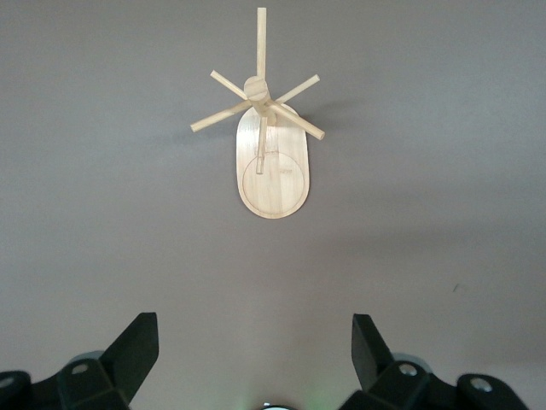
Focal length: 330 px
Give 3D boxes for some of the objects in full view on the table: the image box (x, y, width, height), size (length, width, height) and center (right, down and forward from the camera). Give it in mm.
wooden mug rack: [191, 8, 133, 211], [241, 189, 288], [-12, -84, 494] mm

